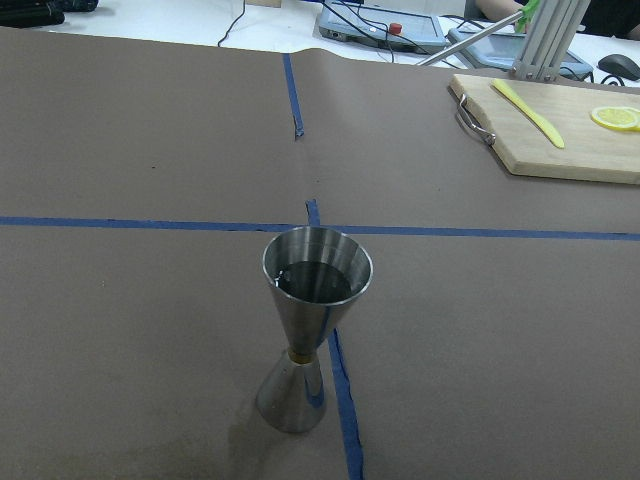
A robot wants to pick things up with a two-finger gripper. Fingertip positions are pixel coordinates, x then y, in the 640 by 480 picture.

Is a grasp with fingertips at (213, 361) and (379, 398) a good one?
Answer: No

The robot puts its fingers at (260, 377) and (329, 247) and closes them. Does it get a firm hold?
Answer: Yes

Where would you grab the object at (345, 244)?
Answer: [[236, 292], [383, 320]]

